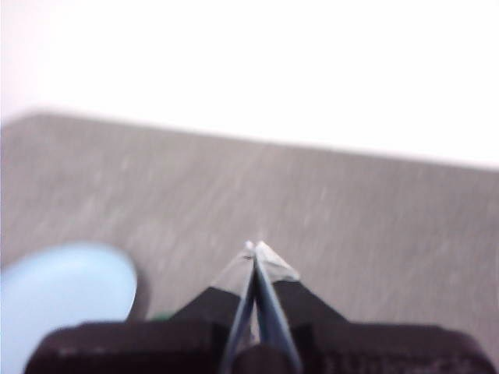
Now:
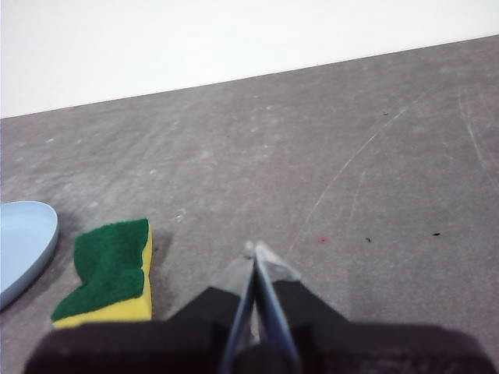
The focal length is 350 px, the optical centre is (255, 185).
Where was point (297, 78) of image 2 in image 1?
[354, 163]
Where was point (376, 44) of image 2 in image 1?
[435, 150]
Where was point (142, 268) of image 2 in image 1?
hidden
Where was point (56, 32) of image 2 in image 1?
[151, 64]
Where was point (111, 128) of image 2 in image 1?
[180, 168]
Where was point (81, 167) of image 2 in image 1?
[152, 210]
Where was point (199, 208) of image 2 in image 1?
hidden
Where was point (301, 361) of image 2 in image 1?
on the gripper
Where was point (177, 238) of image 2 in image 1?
hidden
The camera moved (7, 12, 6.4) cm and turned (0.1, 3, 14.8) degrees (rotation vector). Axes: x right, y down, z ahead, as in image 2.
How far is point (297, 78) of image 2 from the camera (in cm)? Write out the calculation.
In image 1: (354, 163)
Lens distortion: small
Corrected for the turn = (354, 163) rotated by (-0.1, -3, -14.8) degrees = (326, 142)
Shift in y = 142 - 78 = 64 px
Pixels from centre = 142 - 185 = -43 px
Depth = (focal length * move down - pixels from centre * move ahead) / shift = (350 * 12 - (-43) * 6.4) / 64 = (4200 - (-275.2)) / 64 = 4475.2 / 64 = 69.9 cm
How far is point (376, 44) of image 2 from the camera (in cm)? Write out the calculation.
In image 1: (435, 150)
Lens distortion: small
Corrected for the turn = (435, 150) rotated by (-0.1, -3, -14.8) degrees = (398, 110)
Shift in y = 110 - 44 = 66 px
Pixels from centre = 110 - 185 = -75 px
Depth = (focal length * move down - pixels from centre * move ahead) / shift = (350 * 12 - (-75) * 6.4) / 66 = (4200 - (-480)) / 66 = 4680 / 66 = 70.9 cm
